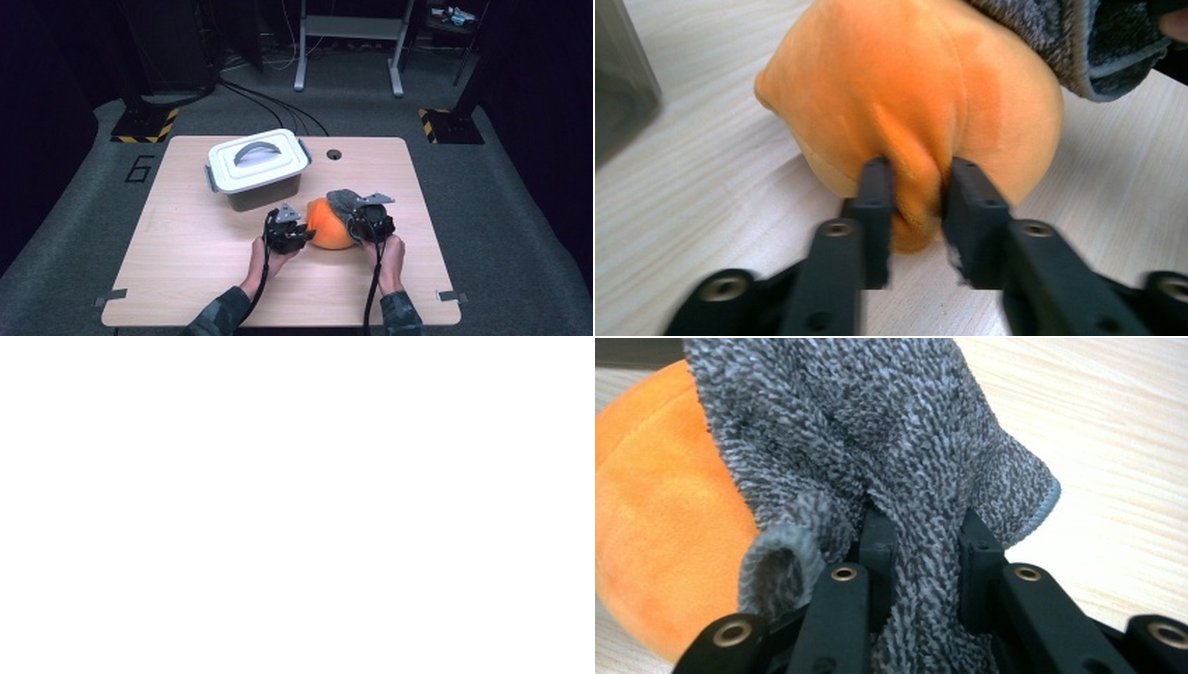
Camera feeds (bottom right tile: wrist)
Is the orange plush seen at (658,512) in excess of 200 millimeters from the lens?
No
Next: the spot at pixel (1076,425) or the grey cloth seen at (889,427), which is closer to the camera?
grey cloth seen at (889,427)
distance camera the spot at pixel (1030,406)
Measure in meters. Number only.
0.253
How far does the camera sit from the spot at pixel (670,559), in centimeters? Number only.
9.1
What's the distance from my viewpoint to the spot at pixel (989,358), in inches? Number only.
10.9
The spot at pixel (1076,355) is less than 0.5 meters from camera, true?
Yes
